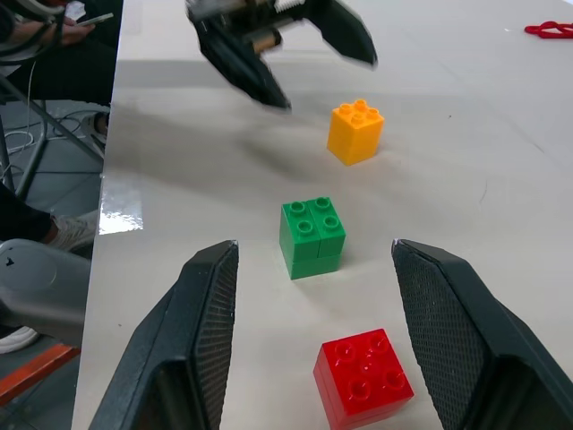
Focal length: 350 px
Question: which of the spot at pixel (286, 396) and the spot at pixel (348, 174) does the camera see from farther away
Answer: The spot at pixel (348, 174).

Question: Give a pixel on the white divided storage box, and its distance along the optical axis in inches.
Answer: Not in the image.

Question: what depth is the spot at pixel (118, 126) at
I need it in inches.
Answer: About 12.5 in.

